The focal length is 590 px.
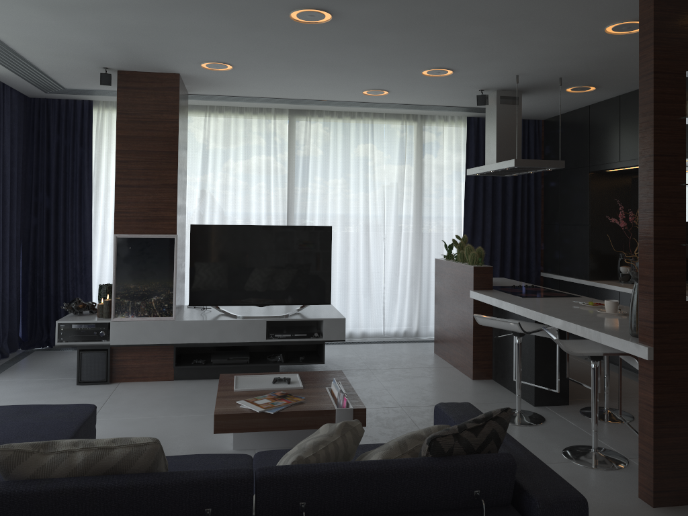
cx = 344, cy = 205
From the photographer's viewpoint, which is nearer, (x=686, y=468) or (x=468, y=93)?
(x=686, y=468)

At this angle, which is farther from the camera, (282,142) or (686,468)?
(282,142)

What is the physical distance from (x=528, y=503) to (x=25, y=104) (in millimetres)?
5999

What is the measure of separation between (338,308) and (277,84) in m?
2.65

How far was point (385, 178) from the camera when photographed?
6.76 meters

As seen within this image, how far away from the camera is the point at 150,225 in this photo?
489cm

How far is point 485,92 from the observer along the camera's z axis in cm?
554

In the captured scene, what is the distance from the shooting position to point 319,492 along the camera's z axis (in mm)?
1772

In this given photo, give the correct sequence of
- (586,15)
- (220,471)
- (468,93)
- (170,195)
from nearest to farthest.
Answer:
(220,471)
(586,15)
(170,195)
(468,93)

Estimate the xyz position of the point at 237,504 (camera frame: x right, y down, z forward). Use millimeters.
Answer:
(-312, 877, 1739)

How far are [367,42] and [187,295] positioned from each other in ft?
12.0

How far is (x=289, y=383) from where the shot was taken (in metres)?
3.60

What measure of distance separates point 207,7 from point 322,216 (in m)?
3.48

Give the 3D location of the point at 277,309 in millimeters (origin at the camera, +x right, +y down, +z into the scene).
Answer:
(-617, 972, 5529)

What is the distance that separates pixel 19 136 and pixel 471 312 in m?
4.67

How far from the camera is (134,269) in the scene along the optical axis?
485cm

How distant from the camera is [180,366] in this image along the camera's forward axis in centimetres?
486

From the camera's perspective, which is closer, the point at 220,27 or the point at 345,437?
the point at 345,437

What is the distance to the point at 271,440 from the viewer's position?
3491mm

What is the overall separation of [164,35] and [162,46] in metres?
0.26

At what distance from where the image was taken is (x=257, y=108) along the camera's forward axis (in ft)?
21.6

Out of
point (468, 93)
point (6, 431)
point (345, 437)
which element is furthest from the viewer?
point (468, 93)

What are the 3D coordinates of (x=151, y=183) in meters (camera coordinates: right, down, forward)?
(-1.59, -0.18, 4.90)
